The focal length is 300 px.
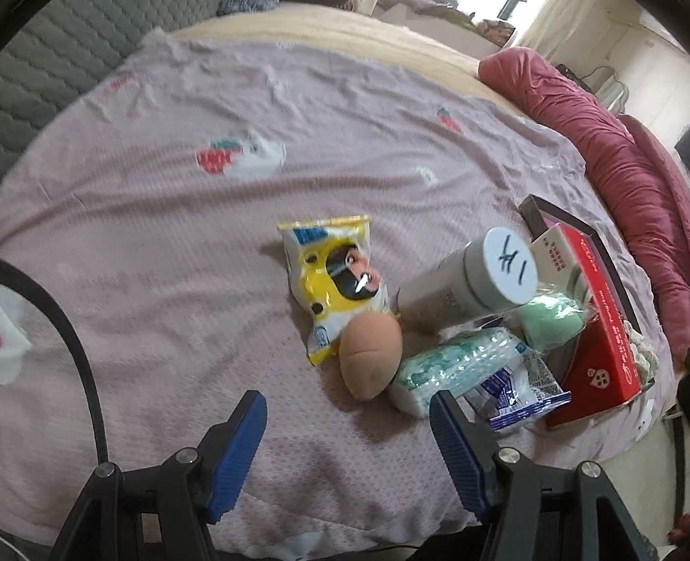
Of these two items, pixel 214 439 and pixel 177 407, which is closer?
pixel 214 439

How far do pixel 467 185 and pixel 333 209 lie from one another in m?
0.218

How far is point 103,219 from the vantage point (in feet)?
0.620

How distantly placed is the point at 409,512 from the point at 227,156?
34.1cm

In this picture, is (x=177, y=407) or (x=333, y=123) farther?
(x=333, y=123)

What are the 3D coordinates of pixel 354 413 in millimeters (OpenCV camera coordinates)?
(6, 83, 177)

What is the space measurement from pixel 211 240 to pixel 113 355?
10.8cm

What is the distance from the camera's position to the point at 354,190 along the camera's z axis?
0.933ft

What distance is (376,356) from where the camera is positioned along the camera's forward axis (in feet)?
0.554

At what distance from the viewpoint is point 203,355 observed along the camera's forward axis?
168mm

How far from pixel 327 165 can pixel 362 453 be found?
26.3 cm

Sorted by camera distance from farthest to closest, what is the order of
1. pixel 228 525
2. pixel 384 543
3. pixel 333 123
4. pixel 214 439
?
1. pixel 333 123
2. pixel 384 543
3. pixel 228 525
4. pixel 214 439

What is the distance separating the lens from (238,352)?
0.177 m

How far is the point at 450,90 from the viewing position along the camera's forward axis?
57.4cm

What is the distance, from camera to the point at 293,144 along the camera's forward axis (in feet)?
1.021

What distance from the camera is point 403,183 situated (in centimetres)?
32.2

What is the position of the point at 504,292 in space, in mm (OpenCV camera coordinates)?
(87, 5, 149)

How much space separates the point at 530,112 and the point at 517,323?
111.5 centimetres

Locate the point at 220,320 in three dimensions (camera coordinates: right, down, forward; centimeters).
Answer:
(-8.1, 2.4, 18.4)

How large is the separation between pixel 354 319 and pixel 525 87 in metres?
1.191

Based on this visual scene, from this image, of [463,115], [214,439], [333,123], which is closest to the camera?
[214,439]

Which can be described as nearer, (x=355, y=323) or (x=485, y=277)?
(x=485, y=277)

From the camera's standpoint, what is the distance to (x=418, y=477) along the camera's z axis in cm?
16.5
